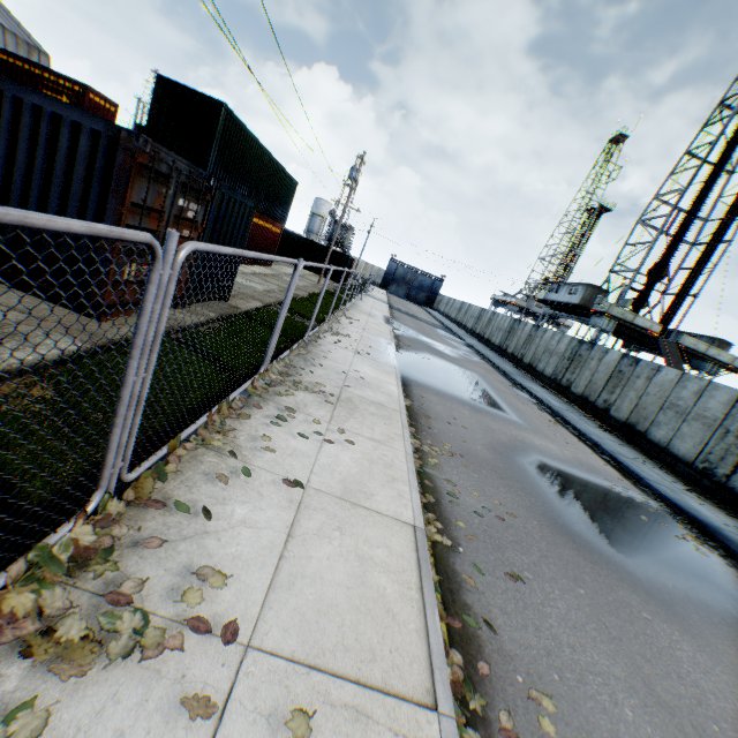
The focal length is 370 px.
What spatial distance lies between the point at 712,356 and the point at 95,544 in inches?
1546

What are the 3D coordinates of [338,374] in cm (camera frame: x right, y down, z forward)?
(-72, 12, 866)

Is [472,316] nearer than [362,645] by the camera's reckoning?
No

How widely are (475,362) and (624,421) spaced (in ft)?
27.4

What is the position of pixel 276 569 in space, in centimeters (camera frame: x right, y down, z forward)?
(-76, 163, 300)

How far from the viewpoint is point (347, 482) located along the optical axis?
180 inches

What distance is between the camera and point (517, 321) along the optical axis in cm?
3170

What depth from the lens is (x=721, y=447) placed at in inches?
466

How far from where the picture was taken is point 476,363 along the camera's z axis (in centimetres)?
2222

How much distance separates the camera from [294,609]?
8.99 ft

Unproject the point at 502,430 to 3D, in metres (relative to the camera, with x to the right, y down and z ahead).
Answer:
(3.75, 1.74, 10.38)

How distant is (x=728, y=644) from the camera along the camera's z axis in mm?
4875

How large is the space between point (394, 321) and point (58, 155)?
878 inches

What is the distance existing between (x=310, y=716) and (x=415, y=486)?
3.23 metres

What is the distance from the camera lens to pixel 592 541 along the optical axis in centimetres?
613

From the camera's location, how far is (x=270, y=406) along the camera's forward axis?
5.71 m

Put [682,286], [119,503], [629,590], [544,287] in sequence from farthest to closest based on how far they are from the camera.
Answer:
1. [544,287]
2. [682,286]
3. [629,590]
4. [119,503]

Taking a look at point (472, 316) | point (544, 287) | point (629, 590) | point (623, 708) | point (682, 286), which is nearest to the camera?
point (623, 708)

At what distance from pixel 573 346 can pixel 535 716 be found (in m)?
22.4

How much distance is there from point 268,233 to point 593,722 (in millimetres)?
25190

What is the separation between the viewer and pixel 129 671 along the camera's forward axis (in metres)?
2.03

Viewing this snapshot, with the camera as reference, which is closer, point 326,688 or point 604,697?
point 326,688

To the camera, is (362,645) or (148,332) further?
(362,645)
